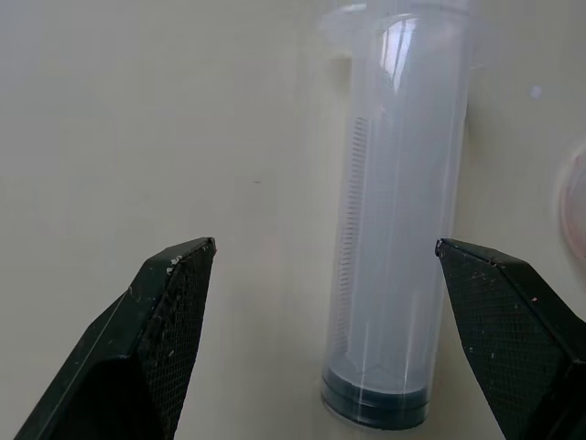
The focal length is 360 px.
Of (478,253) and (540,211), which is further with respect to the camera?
(540,211)

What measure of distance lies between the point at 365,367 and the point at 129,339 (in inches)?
3.14

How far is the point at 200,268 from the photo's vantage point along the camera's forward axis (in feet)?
0.292

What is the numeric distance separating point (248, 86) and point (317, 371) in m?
0.102

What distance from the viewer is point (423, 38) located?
104 mm

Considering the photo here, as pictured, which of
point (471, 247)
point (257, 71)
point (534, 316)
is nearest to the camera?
point (534, 316)

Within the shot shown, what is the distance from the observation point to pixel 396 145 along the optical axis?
10.7cm

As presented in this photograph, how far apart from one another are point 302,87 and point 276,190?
3.8 centimetres

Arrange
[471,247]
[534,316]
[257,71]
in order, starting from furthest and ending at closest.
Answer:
1. [257,71]
2. [471,247]
3. [534,316]

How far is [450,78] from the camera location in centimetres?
10.8

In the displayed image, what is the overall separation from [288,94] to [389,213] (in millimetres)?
55

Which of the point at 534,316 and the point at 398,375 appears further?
the point at 398,375

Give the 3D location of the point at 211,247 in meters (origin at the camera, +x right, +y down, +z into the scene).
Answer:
(-0.023, 0.007, 0.102)

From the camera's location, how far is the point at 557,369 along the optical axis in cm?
5.7

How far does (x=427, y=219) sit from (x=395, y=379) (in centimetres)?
5.1

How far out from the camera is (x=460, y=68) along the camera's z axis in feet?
0.355

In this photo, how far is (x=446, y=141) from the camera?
111mm

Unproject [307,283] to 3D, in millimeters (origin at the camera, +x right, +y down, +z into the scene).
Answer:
(4, 22, 128)

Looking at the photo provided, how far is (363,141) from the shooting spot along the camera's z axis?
0.109 metres

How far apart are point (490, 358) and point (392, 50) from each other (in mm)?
84

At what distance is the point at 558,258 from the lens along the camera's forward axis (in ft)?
0.461

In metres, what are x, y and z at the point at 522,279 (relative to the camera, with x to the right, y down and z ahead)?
(0.044, 0.011, 0.070)

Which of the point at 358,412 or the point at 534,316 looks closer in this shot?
the point at 534,316
